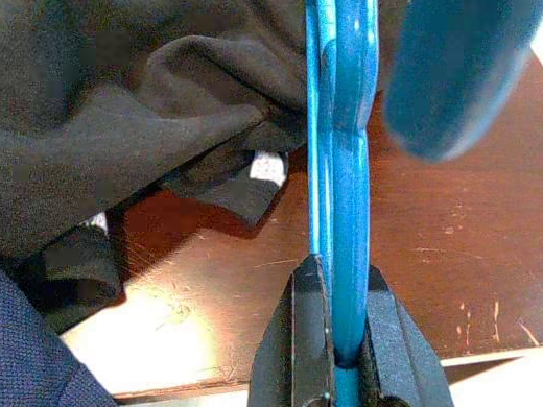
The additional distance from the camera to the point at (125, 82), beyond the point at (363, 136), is 0.13 meters.
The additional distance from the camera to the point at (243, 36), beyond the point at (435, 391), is 0.17 meters.
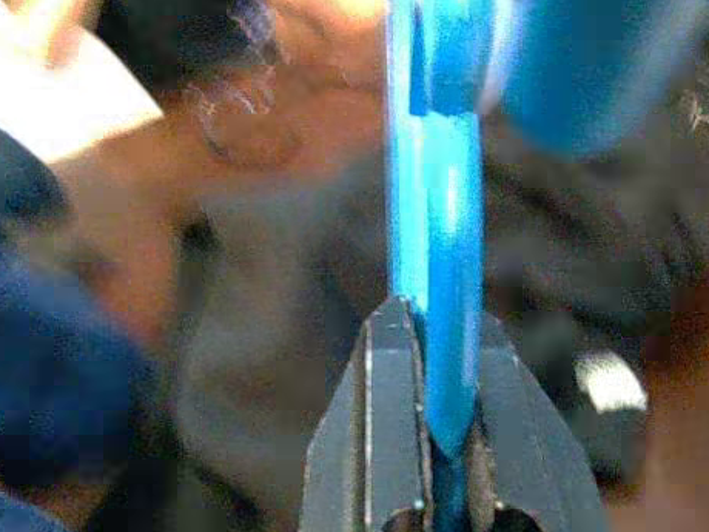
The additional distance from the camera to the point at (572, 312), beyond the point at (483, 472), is 0.16 meters.
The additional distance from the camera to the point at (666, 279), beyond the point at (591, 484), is 0.16 meters.
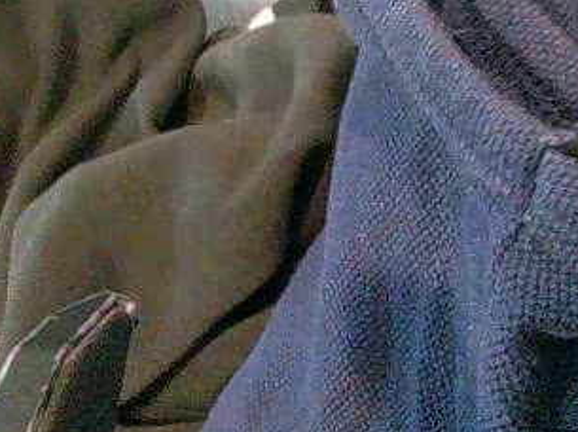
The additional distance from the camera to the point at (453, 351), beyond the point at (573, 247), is 0.03 meters.
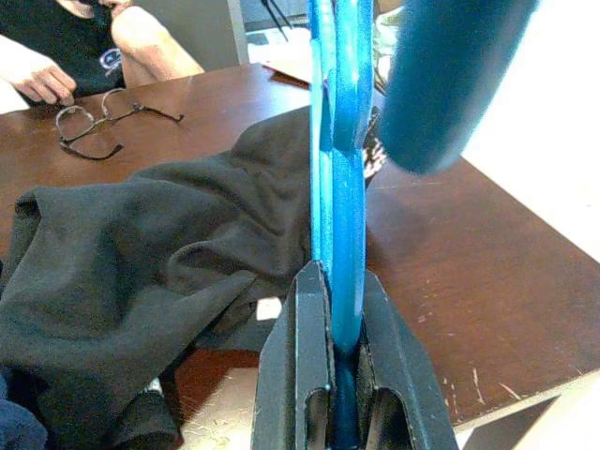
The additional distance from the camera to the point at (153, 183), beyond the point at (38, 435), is 0.12 meters.
